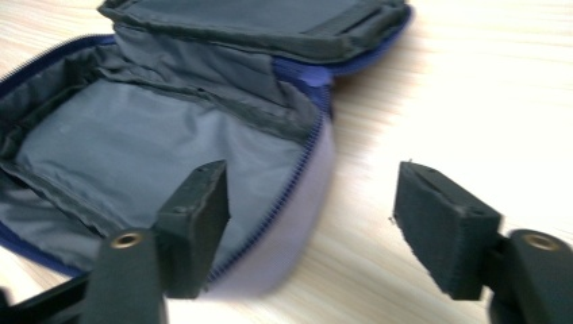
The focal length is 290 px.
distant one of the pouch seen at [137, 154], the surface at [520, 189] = the pouch seen at [137, 154]
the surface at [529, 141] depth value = 13.6 centimetres
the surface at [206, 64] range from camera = 17.4 centimetres
